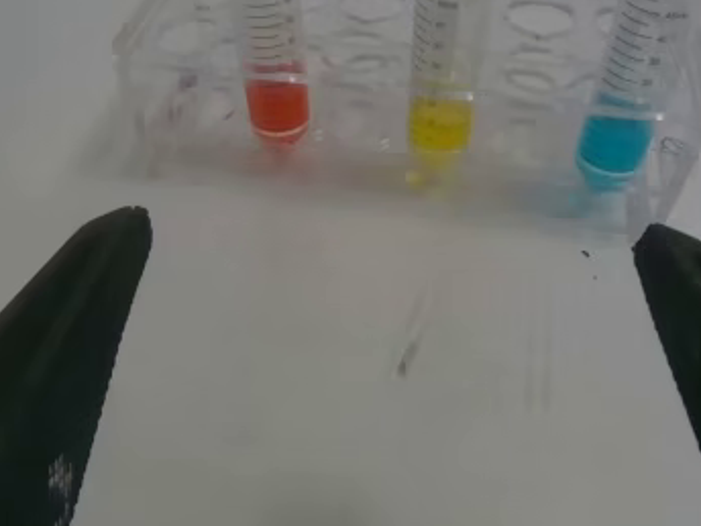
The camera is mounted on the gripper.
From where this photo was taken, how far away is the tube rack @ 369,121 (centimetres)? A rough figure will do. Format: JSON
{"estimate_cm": 31}
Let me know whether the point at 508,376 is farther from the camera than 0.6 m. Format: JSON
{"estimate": false}
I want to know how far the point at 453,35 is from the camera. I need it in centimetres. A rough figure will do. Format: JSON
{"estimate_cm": 25}
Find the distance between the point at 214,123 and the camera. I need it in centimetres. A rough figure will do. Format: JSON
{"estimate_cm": 35}
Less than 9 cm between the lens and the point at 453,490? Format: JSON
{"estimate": false}
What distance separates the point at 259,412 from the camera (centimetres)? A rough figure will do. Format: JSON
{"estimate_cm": 25}
